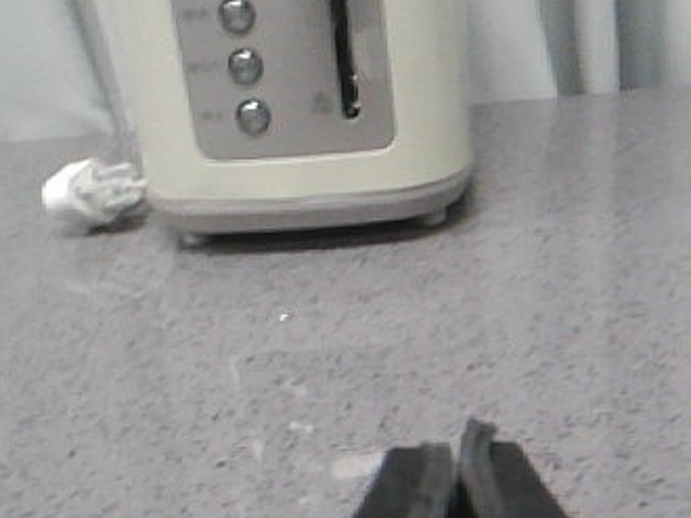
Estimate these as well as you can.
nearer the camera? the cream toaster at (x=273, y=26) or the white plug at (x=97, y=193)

The cream toaster is the nearer one.

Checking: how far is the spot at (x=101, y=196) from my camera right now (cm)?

Around 50.1 centimeters.

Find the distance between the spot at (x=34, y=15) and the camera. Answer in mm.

I'd say 668 millimeters.

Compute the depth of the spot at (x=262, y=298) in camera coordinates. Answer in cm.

Somewhere near 41.1 centimeters.

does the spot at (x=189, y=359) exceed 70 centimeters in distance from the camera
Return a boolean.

false

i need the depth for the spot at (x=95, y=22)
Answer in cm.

66.8 centimeters from the camera.

